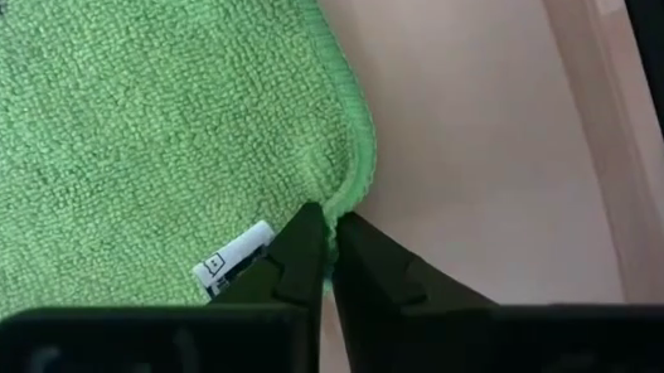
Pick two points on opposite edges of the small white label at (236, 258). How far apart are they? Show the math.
Physical size ≈ 2.3 cm
Edge pixels: (200, 284), (273, 233)
Size in the image = √((273 − 200)² + (284 − 233)²) = 89 px
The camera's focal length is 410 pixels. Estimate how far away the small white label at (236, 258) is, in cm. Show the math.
Distance from the camera = focal length × physical size ÷ size in the image = 410 × 2.3 ÷ 89 = 10.6 cm
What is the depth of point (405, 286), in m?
0.06
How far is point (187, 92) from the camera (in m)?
0.11
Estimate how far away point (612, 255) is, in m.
0.11
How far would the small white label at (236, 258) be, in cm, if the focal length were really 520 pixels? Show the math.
Distance from the camera = focal length × physical size ÷ size in the image = 520 × 2.3 ÷ 89 = 13.4 cm
